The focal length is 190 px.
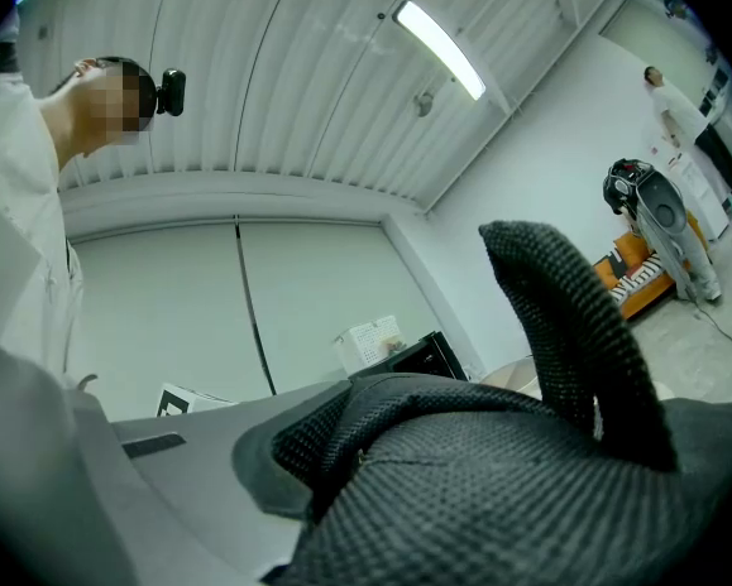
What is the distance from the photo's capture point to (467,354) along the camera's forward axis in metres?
1.882

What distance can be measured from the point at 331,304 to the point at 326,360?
18.08 inches

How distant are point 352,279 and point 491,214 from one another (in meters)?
2.245

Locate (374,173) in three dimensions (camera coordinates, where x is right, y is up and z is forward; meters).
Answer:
(0.124, 1.501, 2.155)

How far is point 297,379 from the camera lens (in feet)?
3.680

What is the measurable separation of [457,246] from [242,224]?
2.920m

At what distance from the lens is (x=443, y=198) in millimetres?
2868

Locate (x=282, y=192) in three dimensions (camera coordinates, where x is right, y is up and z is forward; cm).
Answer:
(-78.6, 95.3, 158.0)

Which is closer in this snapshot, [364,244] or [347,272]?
[347,272]

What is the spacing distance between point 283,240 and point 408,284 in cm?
142.6

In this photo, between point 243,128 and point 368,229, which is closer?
point 243,128

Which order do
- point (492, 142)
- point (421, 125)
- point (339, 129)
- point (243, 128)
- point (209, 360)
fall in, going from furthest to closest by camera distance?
point (492, 142), point (421, 125), point (339, 129), point (243, 128), point (209, 360)

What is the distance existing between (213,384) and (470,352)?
7.281 feet

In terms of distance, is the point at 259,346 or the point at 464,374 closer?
the point at 464,374

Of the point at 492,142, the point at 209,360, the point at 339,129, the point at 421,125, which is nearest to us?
the point at 209,360

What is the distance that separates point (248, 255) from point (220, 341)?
72.7cm

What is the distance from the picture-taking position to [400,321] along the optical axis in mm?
1819

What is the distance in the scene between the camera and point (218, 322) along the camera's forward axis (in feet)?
3.409

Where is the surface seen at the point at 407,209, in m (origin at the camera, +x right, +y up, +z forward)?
(0.651, 1.288, 2.757)

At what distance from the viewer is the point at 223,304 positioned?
110.7cm

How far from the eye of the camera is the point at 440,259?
2.467 meters

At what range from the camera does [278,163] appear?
5.004 feet

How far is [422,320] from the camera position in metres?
1.988
